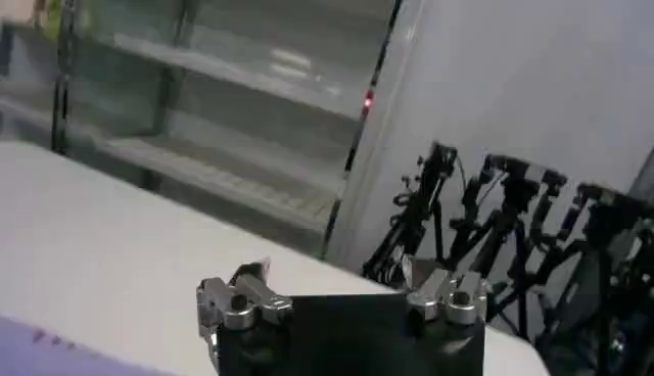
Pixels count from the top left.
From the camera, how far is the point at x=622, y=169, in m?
1.357 meters
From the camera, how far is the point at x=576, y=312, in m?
1.016 meters
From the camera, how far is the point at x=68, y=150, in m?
1.140 meters
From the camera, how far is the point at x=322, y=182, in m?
1.408 meters
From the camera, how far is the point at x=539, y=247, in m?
1.194 meters
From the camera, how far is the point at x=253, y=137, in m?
1.448 meters
